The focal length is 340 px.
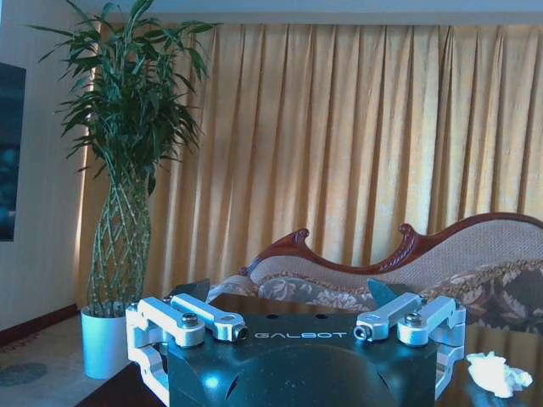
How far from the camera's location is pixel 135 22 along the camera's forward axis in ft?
5.817

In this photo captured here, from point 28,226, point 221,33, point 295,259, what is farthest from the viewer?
point 221,33

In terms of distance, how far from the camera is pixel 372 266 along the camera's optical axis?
6.058ft

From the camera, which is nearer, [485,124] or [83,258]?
[485,124]

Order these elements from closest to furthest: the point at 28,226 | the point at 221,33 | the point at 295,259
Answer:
the point at 295,259 → the point at 28,226 → the point at 221,33

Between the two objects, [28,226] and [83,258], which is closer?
[28,226]

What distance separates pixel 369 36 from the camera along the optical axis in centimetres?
237.3

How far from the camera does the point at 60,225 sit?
2473 millimetres

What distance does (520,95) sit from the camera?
2.253m

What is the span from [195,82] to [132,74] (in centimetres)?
86.8

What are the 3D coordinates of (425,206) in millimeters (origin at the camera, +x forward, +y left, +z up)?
(2250, -1033, 9)

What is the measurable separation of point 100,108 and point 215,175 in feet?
3.147

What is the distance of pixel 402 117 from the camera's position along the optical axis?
7.630 feet

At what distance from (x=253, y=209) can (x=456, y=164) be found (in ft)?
4.818

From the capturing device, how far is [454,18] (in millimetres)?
2191

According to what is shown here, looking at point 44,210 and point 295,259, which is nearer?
point 295,259

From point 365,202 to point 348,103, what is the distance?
2.350 feet

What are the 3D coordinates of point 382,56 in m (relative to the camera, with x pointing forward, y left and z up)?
(2.360, -0.778, 1.076)

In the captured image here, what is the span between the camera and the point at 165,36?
2.082 metres

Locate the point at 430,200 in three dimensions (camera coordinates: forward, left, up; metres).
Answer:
(2.257, -1.071, 0.049)

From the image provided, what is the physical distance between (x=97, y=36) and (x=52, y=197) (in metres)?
1.203

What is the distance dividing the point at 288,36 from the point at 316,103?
55.4 centimetres

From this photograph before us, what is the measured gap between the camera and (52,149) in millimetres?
2337
